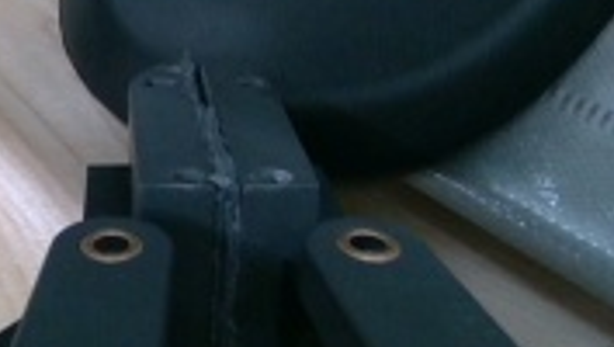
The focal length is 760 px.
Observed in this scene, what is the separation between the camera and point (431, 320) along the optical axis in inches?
2.64

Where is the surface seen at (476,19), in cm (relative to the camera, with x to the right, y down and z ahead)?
(2.3, -2.2, 11.2)

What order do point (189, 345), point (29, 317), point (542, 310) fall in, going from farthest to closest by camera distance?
1. point (542, 310)
2. point (189, 345)
3. point (29, 317)

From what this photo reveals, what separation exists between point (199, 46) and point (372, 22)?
0.088 feet

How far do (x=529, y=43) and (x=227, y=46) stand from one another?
0.140 feet

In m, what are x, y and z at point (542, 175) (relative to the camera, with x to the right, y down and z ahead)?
(0.037, 0.000, 0.136)

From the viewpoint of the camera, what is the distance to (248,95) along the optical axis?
93mm

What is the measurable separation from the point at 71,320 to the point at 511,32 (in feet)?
0.25

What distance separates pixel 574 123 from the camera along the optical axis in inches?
5.55

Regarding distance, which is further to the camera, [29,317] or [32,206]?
[32,206]

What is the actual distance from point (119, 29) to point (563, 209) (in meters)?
0.08

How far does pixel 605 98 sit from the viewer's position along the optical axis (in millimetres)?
144

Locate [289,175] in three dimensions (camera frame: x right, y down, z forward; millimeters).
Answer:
(-2, 0, 78)

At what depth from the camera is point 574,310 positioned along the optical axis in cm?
13.2

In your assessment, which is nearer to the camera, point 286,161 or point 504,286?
point 286,161

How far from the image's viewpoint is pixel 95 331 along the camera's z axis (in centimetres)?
6.0

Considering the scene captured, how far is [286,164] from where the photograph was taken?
8.0cm

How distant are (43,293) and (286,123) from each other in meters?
0.04

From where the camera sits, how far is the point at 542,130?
0.14 meters

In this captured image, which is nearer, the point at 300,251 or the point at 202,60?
the point at 300,251

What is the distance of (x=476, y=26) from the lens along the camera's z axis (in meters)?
0.11

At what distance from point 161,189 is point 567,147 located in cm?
8.5

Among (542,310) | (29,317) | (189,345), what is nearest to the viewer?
(29,317)
